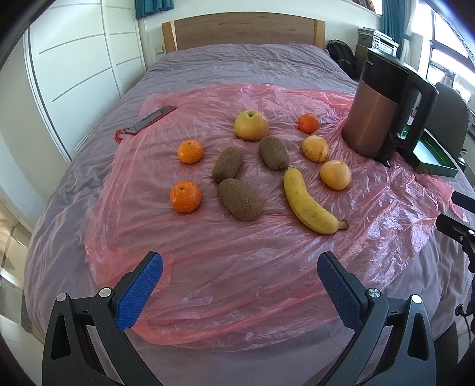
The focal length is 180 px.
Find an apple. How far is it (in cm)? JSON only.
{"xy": [251, 125], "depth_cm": 32.4}
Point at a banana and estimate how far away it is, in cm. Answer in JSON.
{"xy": [310, 202], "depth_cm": 22.6}
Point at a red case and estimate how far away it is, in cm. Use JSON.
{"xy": [149, 120], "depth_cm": 45.4}
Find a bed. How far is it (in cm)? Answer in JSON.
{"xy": [252, 62], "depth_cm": 89.8}
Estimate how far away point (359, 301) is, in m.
0.056
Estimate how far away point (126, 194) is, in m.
0.263
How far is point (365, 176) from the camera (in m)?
0.262
